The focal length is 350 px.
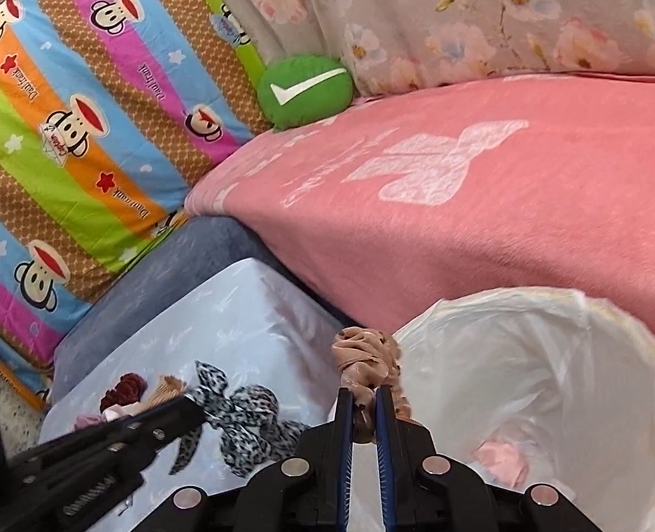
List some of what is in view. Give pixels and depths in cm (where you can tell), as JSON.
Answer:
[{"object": "floral curtain", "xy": [475, 8]}, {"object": "pink blanket", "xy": [559, 232], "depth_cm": 24.8}, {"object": "striped monkey-print cushion", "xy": [66, 125]}, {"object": "green check-mark pillow", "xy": [304, 92], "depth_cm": 113.5}]

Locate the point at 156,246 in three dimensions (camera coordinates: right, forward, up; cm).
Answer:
(-58.5, 108.6, 8.2)

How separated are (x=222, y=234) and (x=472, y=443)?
722 mm

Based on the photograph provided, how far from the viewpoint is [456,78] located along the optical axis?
86.0 centimetres

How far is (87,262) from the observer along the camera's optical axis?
3.015ft

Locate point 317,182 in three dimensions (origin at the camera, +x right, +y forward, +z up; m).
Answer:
(-0.018, 0.576, 0.142)

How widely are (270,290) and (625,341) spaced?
0.426 meters

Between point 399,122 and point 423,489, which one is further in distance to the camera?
point 399,122

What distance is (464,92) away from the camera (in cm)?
70.7

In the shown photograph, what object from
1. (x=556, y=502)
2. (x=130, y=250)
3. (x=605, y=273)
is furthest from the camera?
(x=130, y=250)

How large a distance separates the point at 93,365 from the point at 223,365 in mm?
516

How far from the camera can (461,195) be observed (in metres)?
0.354

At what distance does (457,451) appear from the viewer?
34.0 cm

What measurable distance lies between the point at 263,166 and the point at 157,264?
1.328ft

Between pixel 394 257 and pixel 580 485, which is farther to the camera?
pixel 394 257

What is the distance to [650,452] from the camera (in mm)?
134

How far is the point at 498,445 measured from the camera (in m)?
0.351

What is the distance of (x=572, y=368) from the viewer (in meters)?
0.234
